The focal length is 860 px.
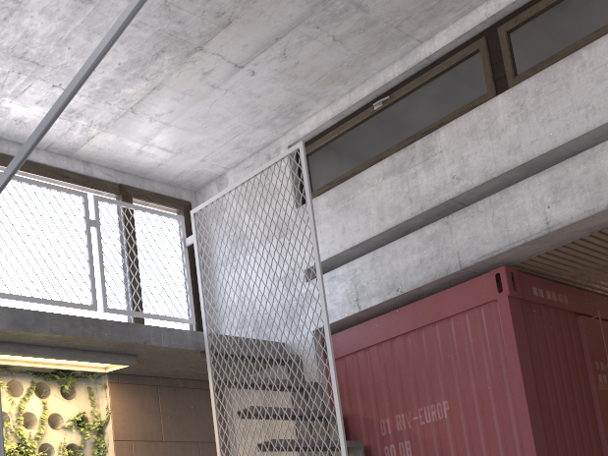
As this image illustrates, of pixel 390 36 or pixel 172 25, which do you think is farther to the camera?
pixel 390 36

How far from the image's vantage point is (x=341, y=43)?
23.0ft

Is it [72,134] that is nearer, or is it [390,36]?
[390,36]

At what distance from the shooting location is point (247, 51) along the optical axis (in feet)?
22.9

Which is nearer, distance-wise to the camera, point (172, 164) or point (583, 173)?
point (583, 173)

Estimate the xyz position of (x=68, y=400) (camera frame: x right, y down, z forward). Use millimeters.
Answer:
(-1951, 1412, 7082)

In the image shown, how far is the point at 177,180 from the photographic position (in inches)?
344

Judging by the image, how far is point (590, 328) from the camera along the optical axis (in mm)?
6915

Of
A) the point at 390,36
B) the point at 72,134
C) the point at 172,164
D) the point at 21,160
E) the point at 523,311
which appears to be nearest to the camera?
the point at 21,160

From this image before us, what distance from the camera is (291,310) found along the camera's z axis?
7676 millimetres

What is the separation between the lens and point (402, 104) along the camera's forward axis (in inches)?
288

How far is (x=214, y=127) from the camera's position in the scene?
7.91 meters

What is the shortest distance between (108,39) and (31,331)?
11.2 ft

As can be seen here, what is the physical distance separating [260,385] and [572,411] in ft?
8.16

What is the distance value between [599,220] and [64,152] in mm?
4671

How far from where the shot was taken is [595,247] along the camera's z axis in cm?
633

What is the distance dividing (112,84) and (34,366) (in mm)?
2269

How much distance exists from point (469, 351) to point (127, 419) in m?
2.93

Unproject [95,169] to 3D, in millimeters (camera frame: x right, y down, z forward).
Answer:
(-1894, -504, 8239)

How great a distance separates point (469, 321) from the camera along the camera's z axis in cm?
640

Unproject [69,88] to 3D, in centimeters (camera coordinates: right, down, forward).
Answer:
(-81, -46, 318)

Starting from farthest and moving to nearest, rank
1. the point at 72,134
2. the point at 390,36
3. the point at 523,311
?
1. the point at 72,134
2. the point at 390,36
3. the point at 523,311

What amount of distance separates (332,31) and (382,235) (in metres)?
1.57
